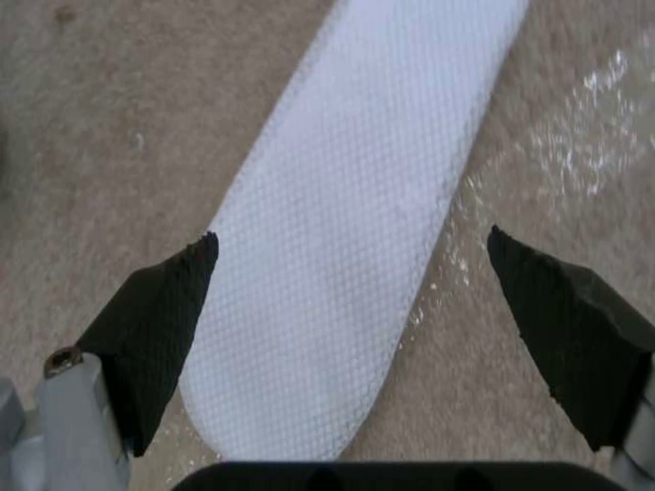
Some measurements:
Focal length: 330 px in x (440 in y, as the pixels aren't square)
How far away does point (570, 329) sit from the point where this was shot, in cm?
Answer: Point (570, 329) sits 8 cm from the camera.
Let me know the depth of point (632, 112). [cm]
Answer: The distance from the camera to point (632, 112) is 17 cm.
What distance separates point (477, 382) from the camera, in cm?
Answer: The z-distance from the camera to point (477, 382) is 17 cm.
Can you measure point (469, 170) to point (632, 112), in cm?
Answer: The segment joining point (469, 170) and point (632, 112) has a length of 8 cm.
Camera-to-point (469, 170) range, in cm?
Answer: Looking through the camera, point (469, 170) is about 17 cm away.
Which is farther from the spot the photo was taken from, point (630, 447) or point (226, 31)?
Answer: Of point (630, 447) and point (226, 31), the one sitting further away is point (226, 31).
